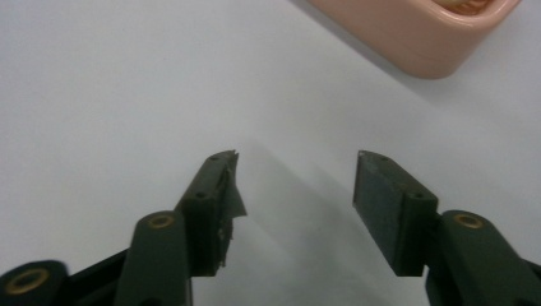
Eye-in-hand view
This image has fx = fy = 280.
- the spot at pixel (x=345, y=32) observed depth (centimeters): 15
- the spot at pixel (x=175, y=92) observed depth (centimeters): 14
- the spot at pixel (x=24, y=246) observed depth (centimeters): 12
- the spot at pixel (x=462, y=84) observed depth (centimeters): 14
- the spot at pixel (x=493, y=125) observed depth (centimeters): 14
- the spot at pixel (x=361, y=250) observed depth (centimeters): 12
